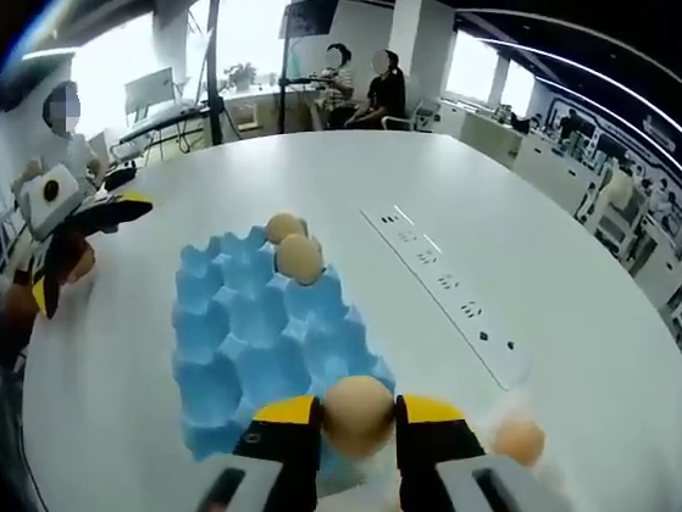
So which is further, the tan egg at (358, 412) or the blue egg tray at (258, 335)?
the blue egg tray
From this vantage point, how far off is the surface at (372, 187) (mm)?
425 millimetres
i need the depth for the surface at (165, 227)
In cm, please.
31.5 centimetres
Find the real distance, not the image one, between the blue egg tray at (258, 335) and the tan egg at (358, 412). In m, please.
0.099 metres
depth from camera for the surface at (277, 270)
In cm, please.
21.7 centimetres
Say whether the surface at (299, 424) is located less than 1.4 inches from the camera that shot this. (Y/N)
N
